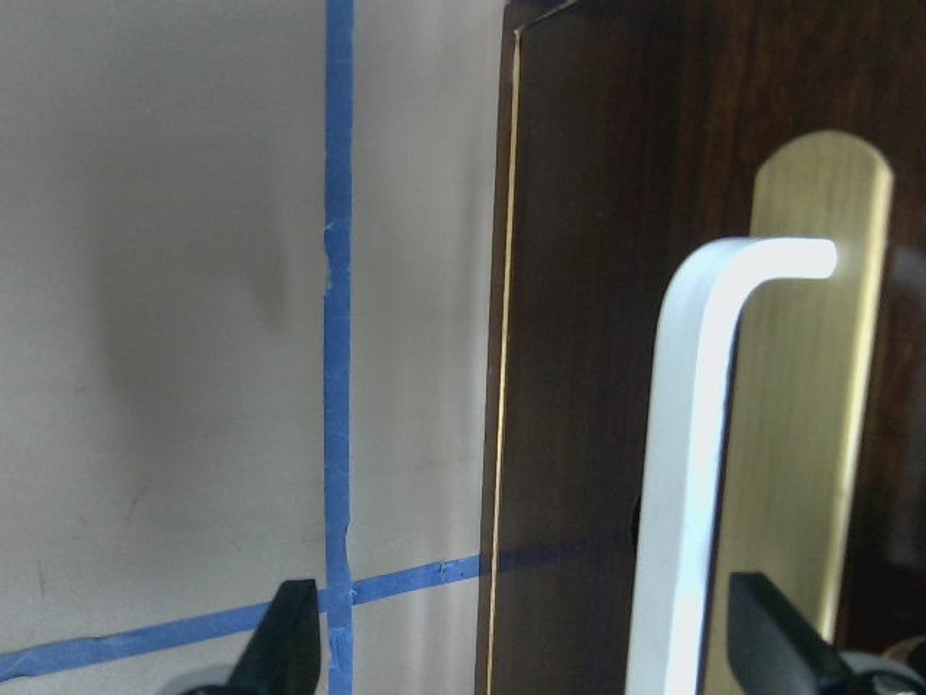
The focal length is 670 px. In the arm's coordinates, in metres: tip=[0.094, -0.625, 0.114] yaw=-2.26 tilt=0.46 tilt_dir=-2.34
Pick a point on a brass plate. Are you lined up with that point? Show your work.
Brass plate: pixel (818, 435)
Spot straight below the gripper: (367, 458)
Gap right in the image ≈ 0.042 m
Gap up in the image ≈ 0.044 m
Image right, in the arm's axes = (cos(yaw), sin(yaw)) = (cos(-2.26), sin(-2.26)) = (-0.636, -0.772)
Image up, in the arm's axes = (-sin(yaw), cos(yaw)) = (0.772, -0.636)
Move = gap right * image right + gap up * image up = 0.042 * (-0.636, -0.772) + 0.044 * (0.772, -0.636) = (0.007, -0.060) m
Goal = tip + move = (0.094, -0.625) + (0.007, -0.060) = (0.101, -0.685) m
Length of the move = sqrt(0.007^2 + (-0.060)^2) = 0.060 m
Lined up (within 0.02 m)? 0.060 >= 0.02, so no
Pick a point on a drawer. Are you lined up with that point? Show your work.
Drawer: pixel (579, 362)
Spot straight below the gripper: (367, 458)
Gap right in the image ≈ 0.054 m
Gap up in the image ≈ 0.043 m
Image right, in the arm's axes = (cos(yaw), sin(yaw)) = (cos(-2.26), sin(-2.26)) = (-0.636, -0.772)
Image up, in the arm's axes = (-sin(yaw), cos(yaw)) = (0.772, -0.636)
Move = gap right * image right + gap up * image up = 0.054 * (-0.636, -0.772) + 0.043 * (0.772, -0.636) = (-0.001, -0.069) m
Goal = tip + move = (0.094, -0.625) + (-0.001, -0.069) = (0.093, -0.694) m
Length of the move = sqrt((-0.001)^2 + (-0.069)^2) = 0.069 m
Lined up (within 0.02 m)? 0.069 >= 0.02, so no
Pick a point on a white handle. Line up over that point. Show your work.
White handle: pixel (680, 478)
Spot straight below the gripper: (367, 458)
Gap right in the image ≈ 0.018 m
Gap up in the image ≈ 0.035 m, ignoring height (the point only appears below the landing spot because of the viewpoint)
Image right, in the arm's axes = (cos(yaw), sin(yaw)) = (cos(-2.26), sin(-2.26)) = (-0.636, -0.772)
Image up, in the arm's axes = (-sin(yaw), cos(yaw)) = (0.772, -0.636)
Move = gap right * image right + gap up * image up = 0.018 * (-0.636, -0.772) + 0.035 * (0.772, -0.636) = (0.016, -0.036) m
Goal = tip + move = (0.094, -0.625) + (0.016, -0.036) = (0.110, -0.661) m
Length of the move = sqrt(0.016^2 + (-0.036)^2) = 0.039 m
Lined up to begin with (within 0.02 m)? 0.039 >= 0.02, so no
